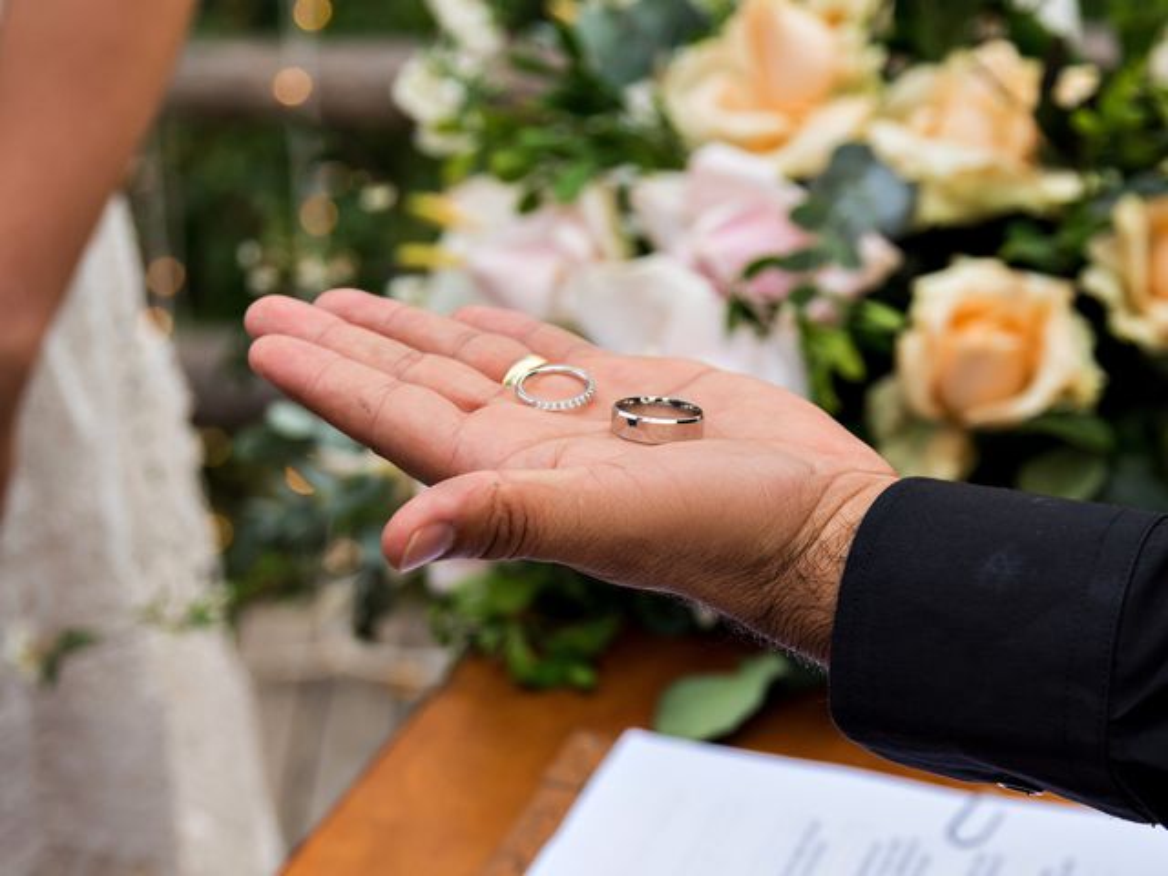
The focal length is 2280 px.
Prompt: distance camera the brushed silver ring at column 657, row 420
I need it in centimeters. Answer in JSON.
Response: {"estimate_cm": 53.3}

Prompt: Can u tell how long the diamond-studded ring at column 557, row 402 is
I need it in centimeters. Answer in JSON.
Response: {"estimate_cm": 2.0}

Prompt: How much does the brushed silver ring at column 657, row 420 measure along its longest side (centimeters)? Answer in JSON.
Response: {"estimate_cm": 2.1}

